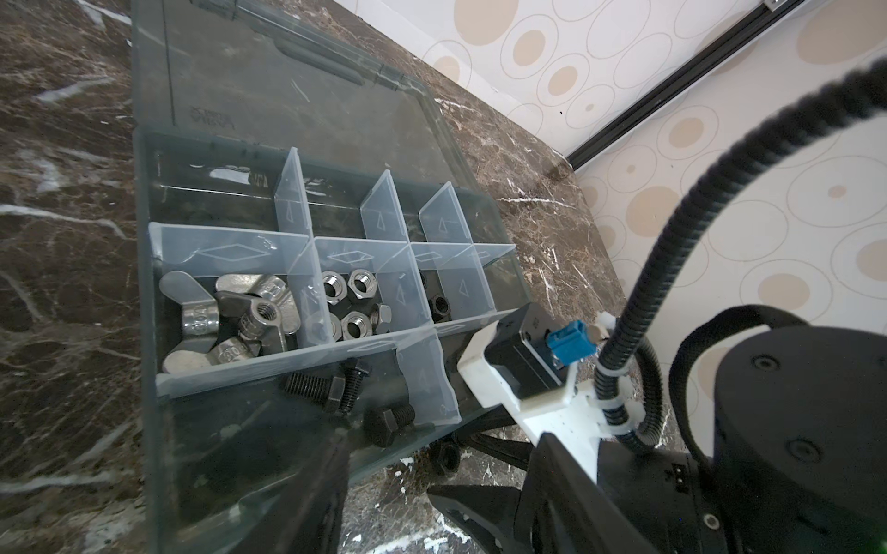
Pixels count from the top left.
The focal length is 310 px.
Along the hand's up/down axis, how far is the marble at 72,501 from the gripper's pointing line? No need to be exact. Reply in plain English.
Measured in the wrist cam image, the marble at 72,501's vertical distance from the end effector's aim line is 5 centimetres down.

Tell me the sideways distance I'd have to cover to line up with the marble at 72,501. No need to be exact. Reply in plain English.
Measured sideways from the fingers, the position of the marble at 72,501 is 16 centimetres to the left.

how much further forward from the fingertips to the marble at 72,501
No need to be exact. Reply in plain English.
Moving straight along its axis, the tool tip reaches the level of the marble at 72,501 after 2 centimetres.

